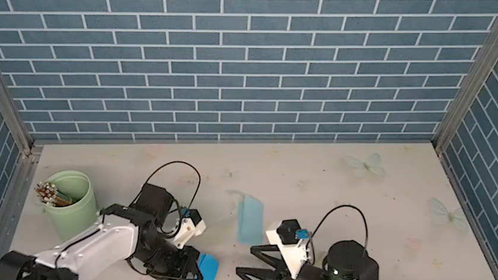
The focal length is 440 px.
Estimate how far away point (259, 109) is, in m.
1.185
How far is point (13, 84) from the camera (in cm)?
111.8
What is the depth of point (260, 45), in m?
1.033
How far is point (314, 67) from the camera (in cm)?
107.9
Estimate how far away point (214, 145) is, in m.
1.261
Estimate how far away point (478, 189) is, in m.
1.113
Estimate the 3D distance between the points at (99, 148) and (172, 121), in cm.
21.9
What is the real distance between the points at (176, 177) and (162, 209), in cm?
37.1
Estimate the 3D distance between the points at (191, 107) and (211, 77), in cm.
10.6
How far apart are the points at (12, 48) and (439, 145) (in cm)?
116.9
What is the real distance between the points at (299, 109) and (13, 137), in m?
0.797
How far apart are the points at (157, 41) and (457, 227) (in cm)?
85.3
